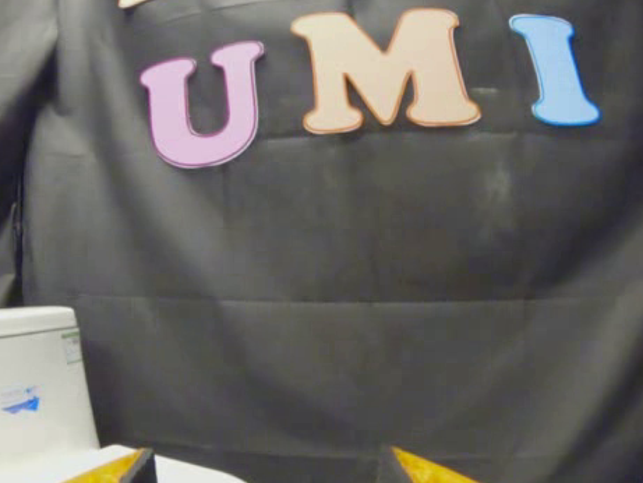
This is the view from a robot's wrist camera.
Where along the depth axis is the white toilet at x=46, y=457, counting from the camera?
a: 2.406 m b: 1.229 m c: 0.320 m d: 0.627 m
d
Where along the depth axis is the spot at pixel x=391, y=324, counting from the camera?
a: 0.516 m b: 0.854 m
b
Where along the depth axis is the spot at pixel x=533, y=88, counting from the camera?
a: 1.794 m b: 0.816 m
b
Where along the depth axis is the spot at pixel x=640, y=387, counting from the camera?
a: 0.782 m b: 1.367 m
a
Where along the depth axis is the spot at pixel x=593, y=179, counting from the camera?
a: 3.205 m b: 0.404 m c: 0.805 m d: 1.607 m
c
